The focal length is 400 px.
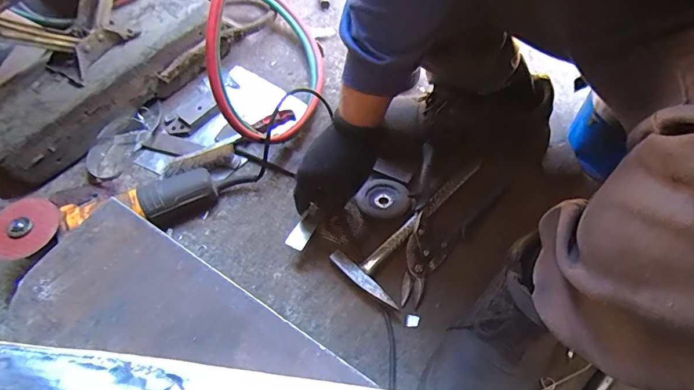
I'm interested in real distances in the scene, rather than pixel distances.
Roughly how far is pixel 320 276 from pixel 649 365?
415mm

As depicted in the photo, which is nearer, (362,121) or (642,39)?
(642,39)

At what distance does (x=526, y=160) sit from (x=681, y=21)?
0.36 metres

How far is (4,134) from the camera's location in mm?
609

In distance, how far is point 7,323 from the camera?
1.904 feet

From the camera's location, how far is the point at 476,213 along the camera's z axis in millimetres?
600

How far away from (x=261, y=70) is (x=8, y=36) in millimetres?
377

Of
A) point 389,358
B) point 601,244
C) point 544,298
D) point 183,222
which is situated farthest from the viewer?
point 183,222

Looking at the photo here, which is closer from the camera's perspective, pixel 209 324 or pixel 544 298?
pixel 209 324

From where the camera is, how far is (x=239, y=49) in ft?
2.79

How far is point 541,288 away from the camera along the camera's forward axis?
35.8cm

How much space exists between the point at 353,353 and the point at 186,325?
0.28 metres

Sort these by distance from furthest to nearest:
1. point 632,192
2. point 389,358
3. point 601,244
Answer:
1. point 389,358
2. point 601,244
3. point 632,192

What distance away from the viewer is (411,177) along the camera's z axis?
2.152ft

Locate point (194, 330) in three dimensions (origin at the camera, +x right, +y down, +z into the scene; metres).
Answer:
(-0.116, 0.104, 0.311)

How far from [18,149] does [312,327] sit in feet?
1.65

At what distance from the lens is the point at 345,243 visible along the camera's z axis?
602 millimetres

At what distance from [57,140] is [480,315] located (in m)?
0.67

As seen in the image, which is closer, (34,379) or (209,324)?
(34,379)

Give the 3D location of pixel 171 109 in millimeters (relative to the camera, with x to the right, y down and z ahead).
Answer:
(-319, -155, 762)

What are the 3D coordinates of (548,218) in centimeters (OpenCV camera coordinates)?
(19.2, 2.2, 37.6)

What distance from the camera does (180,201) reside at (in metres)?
0.61

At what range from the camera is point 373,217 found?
0.61m
